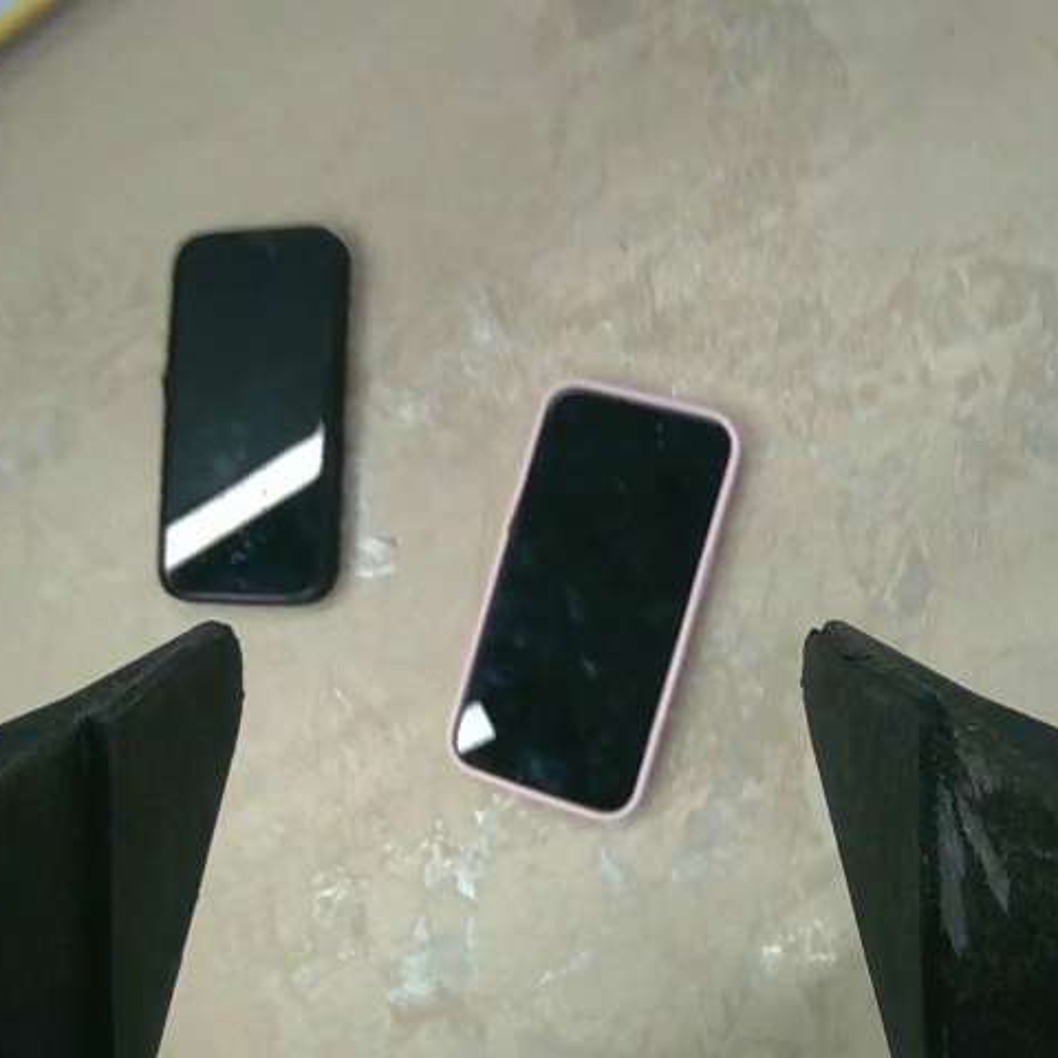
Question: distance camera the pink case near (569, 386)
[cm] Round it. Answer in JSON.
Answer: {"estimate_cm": 35}

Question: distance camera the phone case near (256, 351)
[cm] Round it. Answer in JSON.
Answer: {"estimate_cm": 38}

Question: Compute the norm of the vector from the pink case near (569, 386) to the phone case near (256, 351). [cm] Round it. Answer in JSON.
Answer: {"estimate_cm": 13}

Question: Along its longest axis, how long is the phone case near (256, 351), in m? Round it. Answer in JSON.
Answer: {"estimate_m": 0.15}

